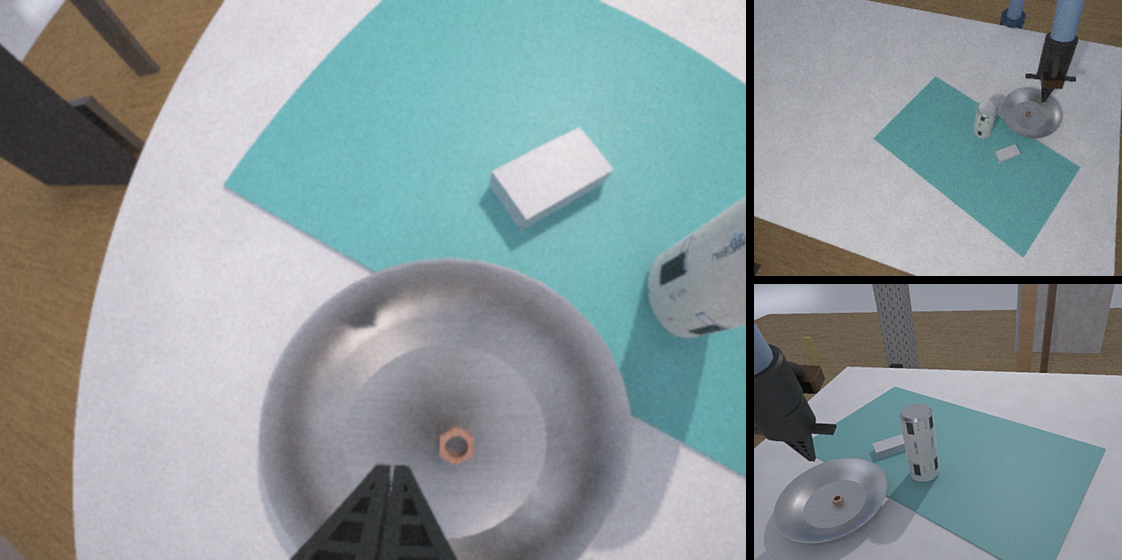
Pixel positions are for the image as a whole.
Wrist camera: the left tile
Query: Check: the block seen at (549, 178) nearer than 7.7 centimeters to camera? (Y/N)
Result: N.
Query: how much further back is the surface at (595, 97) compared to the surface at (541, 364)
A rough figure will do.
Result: Roughly 4 centimeters.
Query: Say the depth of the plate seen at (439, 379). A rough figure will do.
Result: Roughly 19 centimeters.
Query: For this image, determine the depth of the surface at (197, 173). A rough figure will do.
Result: Roughly 26 centimeters.
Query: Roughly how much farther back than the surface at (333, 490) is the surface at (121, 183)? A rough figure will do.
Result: Roughly 131 centimeters.
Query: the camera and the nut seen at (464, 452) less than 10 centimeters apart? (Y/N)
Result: N.
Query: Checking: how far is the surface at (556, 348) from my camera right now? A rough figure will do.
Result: Roughly 17 centimeters.
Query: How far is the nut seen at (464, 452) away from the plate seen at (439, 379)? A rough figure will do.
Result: Roughly 4 centimeters.
